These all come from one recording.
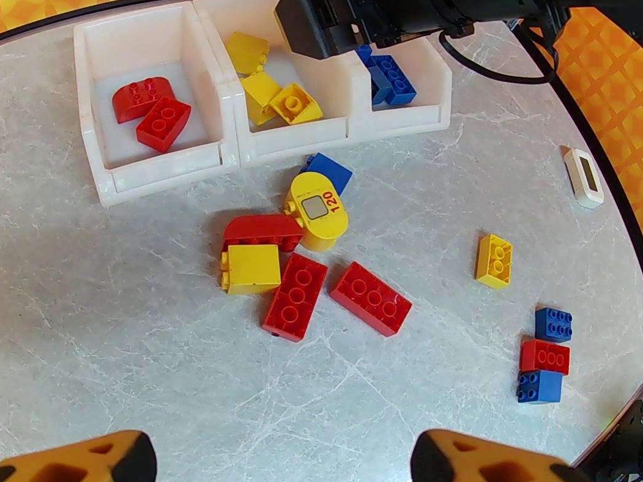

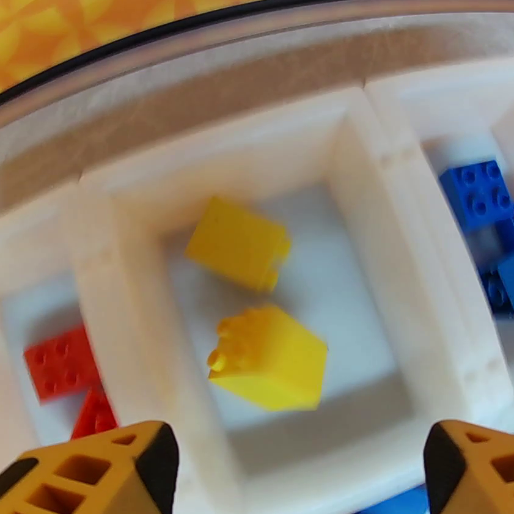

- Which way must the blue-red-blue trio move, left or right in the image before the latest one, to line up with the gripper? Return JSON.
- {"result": "left"}
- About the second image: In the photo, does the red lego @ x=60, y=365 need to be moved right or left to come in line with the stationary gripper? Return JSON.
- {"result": "right"}
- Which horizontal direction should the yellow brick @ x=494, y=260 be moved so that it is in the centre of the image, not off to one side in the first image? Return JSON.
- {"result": "left"}
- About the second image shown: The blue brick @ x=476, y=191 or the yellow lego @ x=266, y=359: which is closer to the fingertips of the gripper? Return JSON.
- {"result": "yellow lego"}
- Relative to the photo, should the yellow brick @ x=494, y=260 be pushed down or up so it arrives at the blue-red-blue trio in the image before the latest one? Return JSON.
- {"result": "down"}
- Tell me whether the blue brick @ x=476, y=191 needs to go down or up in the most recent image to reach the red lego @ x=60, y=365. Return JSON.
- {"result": "down"}
